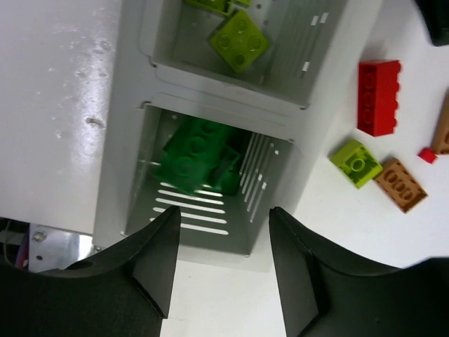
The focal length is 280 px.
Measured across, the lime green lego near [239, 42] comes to 32 mm.
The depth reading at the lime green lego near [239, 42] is 200 mm.
